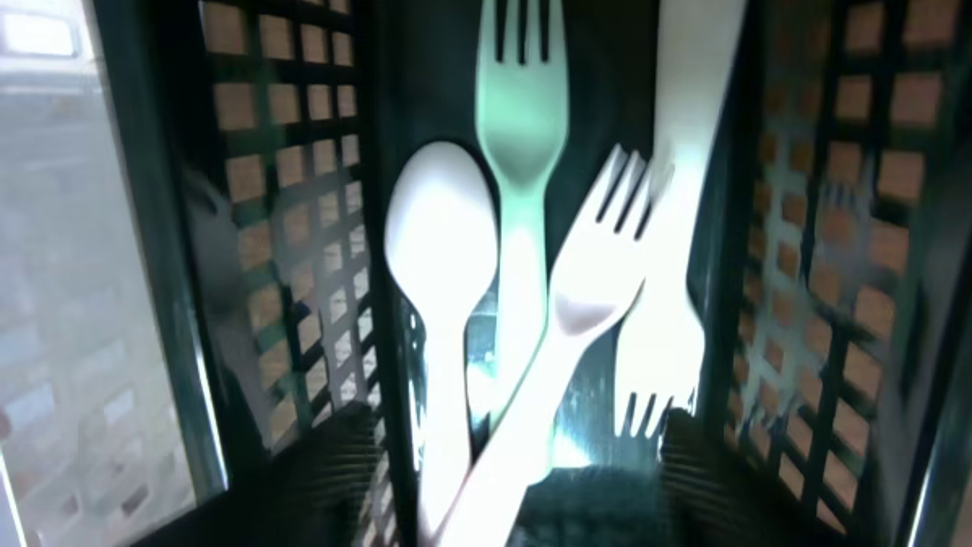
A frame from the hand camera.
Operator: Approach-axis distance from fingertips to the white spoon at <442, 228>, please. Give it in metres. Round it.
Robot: Measured along the approach axis, the fingertips are short of the white spoon at <442, 228> by 0.07 m.
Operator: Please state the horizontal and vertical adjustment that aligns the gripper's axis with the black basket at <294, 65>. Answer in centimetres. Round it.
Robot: Aligning the claw with the black basket at <294, 65> in the gripper frame takes 4 cm to the left and 6 cm up.
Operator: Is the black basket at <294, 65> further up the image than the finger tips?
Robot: Yes.
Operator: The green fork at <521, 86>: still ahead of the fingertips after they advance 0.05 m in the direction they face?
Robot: Yes
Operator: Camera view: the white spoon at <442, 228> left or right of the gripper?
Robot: The white spoon at <442, 228> lies to the gripper's left.
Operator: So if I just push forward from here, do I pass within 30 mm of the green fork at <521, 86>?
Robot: No
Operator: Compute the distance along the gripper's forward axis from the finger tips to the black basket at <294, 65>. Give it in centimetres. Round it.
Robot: Along the tool axis, the black basket at <294, 65> sits beyond the tool tip by 4 cm.
